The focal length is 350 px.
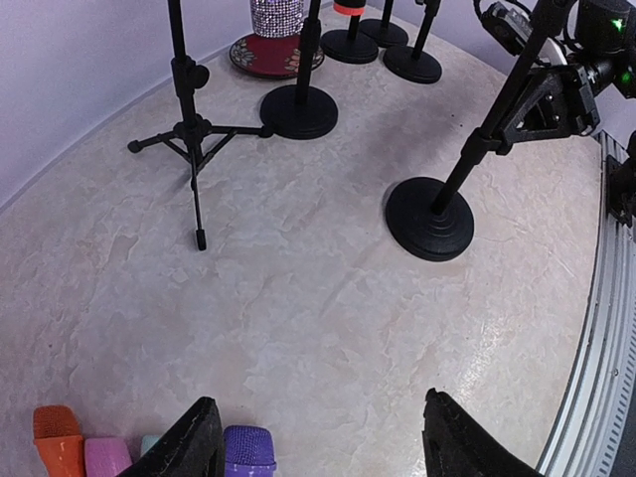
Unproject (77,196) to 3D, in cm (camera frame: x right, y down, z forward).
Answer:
(-30.4, -5.4, 36.7)

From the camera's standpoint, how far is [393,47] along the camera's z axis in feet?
1.964

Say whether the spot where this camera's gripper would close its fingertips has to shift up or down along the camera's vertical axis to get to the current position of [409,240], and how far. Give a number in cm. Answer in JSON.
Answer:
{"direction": "up", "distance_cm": 4.9}

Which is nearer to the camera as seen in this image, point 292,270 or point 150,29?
point 292,270

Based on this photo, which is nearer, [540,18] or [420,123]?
[540,18]

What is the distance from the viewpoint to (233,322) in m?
0.323

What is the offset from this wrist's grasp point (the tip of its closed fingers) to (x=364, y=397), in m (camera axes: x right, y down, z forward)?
(0.041, 0.096, 0.207)

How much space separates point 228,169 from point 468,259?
0.310 metres

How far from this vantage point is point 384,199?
0.421 metres

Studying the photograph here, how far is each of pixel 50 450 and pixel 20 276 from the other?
213 millimetres

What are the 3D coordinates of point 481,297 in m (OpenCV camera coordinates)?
(0.186, 0.067, 0.369)

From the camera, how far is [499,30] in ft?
0.857

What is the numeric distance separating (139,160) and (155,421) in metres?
0.312

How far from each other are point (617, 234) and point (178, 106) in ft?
2.477

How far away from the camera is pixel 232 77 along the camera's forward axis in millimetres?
509

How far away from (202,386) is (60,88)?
1.369ft

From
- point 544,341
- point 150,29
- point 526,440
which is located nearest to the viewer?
point 526,440

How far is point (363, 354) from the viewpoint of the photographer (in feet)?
1.059

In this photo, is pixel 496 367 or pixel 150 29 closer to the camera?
pixel 496 367

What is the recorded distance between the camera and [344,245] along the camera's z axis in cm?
38.0

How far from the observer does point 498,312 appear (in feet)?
1.188

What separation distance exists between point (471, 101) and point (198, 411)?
2.127 ft

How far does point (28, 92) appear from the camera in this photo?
0.310 m

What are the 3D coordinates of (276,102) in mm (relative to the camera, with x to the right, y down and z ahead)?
(-59, -190, 464)

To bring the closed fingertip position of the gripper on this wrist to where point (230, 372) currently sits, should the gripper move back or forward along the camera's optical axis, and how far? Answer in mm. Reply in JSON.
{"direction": "forward", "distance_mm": 204}

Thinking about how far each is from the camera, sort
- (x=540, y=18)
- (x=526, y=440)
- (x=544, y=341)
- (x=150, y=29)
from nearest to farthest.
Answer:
(x=540, y=18) < (x=526, y=440) < (x=544, y=341) < (x=150, y=29)

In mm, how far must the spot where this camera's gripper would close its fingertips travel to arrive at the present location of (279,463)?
225
